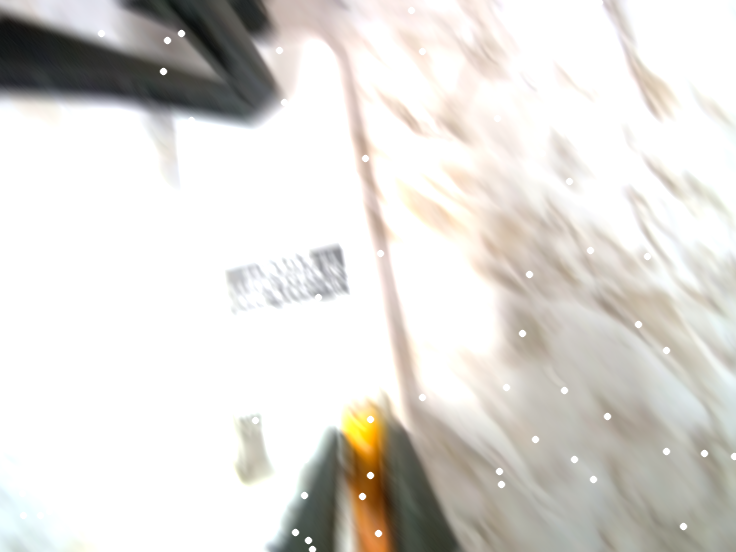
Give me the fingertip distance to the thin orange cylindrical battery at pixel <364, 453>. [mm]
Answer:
10mm
